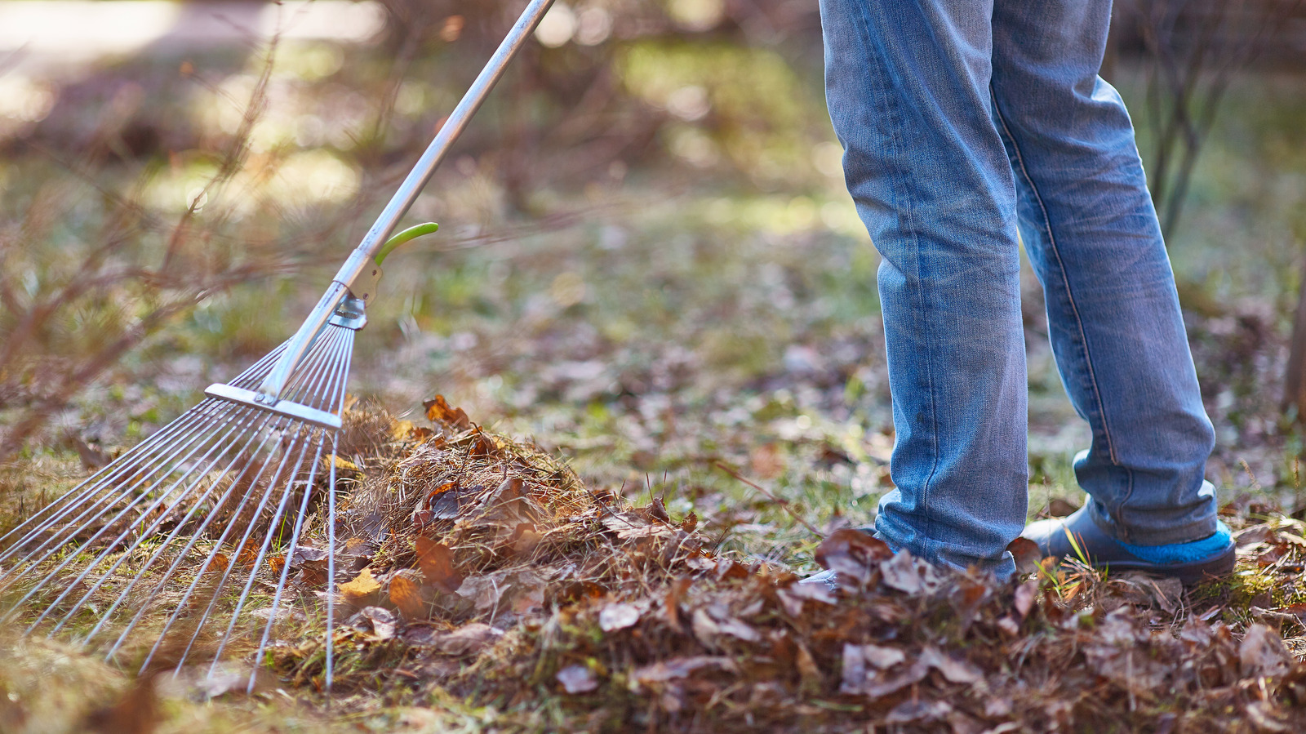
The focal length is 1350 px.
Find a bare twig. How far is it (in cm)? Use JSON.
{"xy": [772, 498], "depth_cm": 177.1}
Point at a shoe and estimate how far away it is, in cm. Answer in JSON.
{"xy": [1133, 555], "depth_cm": 172.7}
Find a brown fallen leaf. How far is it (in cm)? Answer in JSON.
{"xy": [679, 669], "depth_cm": 139.1}
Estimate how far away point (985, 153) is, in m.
1.508
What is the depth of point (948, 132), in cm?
146.8
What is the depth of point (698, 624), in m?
1.421
